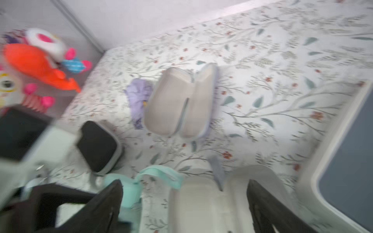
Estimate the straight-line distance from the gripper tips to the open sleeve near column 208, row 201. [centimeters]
15.4 cm
